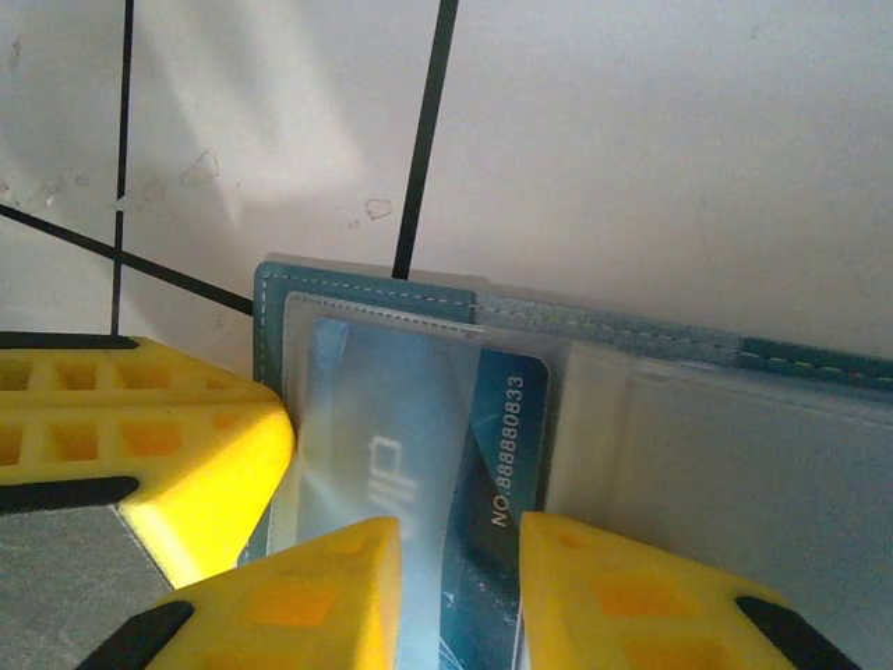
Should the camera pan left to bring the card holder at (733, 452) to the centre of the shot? no
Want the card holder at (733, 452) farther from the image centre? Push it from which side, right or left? left
